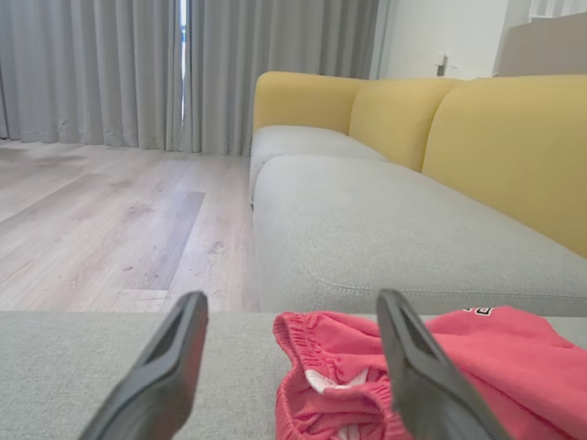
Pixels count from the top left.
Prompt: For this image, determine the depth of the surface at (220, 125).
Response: It's roughly 3.57 metres from the lens.

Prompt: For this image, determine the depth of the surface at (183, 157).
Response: It's roughly 3.28 metres from the lens.

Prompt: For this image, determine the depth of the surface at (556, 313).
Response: It's roughly 0.61 metres from the lens.

